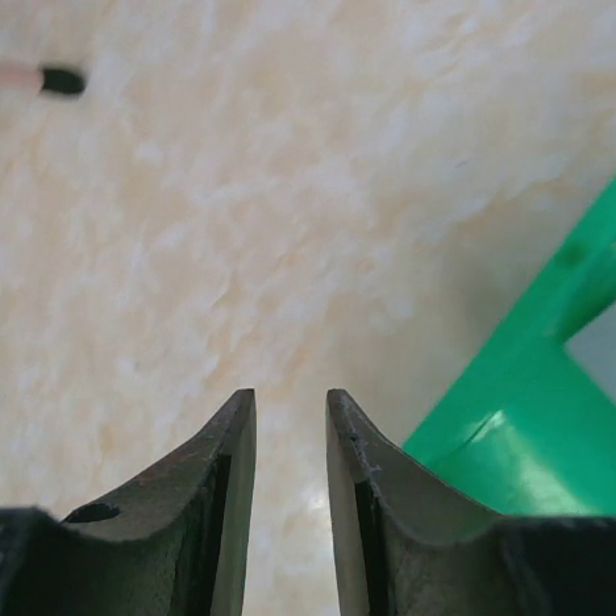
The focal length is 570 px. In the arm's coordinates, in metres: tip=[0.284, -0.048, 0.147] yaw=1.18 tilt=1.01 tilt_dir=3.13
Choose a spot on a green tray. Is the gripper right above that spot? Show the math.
Green tray: at (524, 437)
Going straight down, the gripper lands at: (441, 374)
Gap right in the picture ≈ 0.037 m
Gap up in the picture ≈ -0.026 m
Picture right, in the arm's axes = (cos(yaw), sin(yaw)) = (cos(1.18), sin(1.18)) = (0.381, 0.925)
Picture up, in the arm's axes = (-sin(yaw), cos(yaw)) = (-0.925, 0.381)
Move = gap right · picture right + gap up · picture up = 0.037 · (0.381, 0.925) + (-0.026) · (-0.925, 0.381) = (0.038, 0.024) m
Goal = tip + move = (0.284, -0.048) + (0.038, 0.024) = (0.322, -0.024) m
Length of the move = √(0.038² + 0.024²) = 0.045 m
Lined up (within 0.02 m)? 0.045 ≥ 0.02, so no
